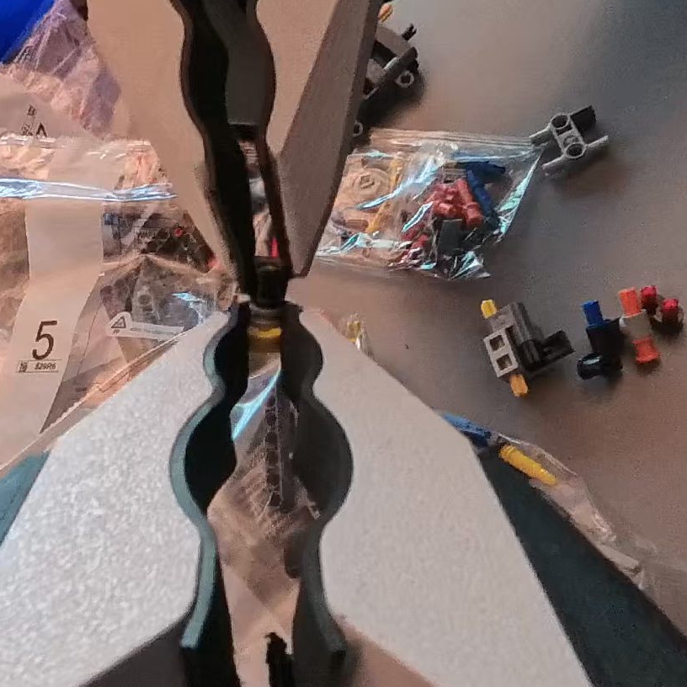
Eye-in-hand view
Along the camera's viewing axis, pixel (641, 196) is 267 millimetres out.
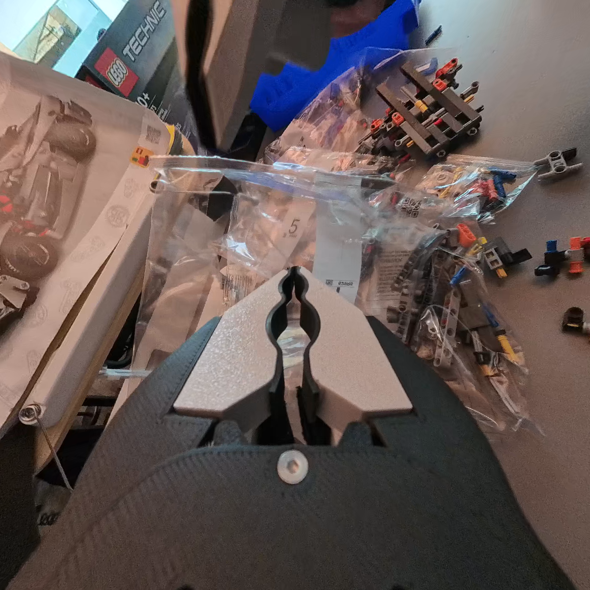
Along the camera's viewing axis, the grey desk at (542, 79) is 238 millimetres out.
